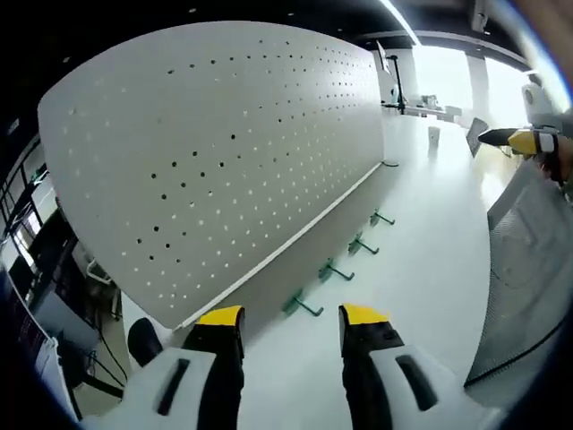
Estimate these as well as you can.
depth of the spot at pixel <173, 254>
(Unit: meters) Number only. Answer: 0.193
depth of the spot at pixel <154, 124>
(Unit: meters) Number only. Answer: 0.136
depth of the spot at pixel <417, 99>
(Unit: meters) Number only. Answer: 2.636
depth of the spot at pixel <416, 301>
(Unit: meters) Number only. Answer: 0.193
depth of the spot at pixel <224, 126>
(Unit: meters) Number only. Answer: 0.192
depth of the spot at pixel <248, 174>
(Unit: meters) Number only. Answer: 0.237
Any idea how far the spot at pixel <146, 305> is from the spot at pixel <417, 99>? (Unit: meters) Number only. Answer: 4.510
